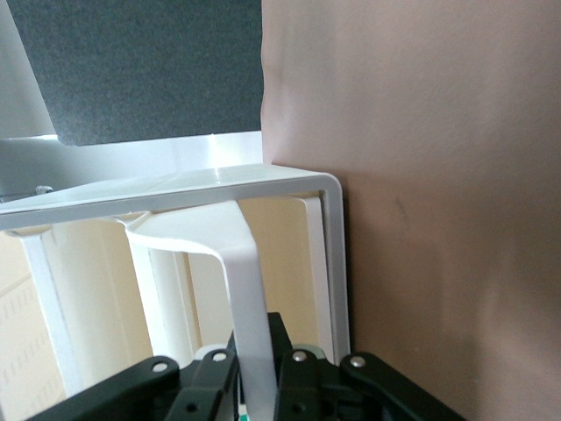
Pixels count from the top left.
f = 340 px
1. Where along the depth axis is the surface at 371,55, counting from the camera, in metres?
~0.198 metres
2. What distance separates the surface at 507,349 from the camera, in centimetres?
~12.3 centimetres
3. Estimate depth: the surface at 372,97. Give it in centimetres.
~20.2 centimetres
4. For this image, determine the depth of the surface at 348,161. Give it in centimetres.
~25.3 centimetres
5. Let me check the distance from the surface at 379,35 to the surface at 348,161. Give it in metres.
~0.090 metres
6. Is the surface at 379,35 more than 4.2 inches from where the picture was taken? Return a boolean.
true
